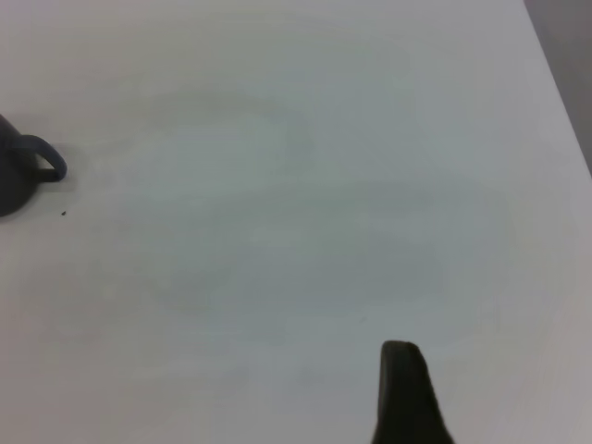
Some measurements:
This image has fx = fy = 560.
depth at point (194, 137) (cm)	60.1
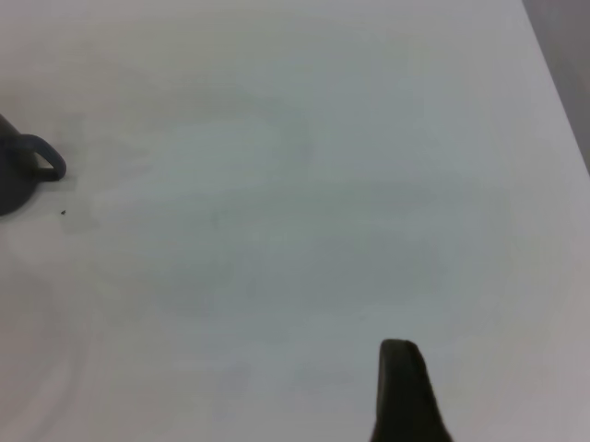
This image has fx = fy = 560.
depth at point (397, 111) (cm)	61.5
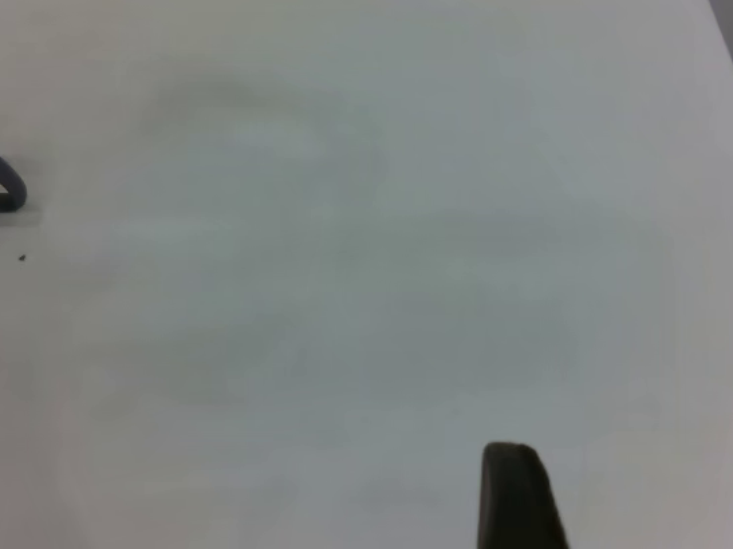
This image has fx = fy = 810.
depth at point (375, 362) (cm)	51.3
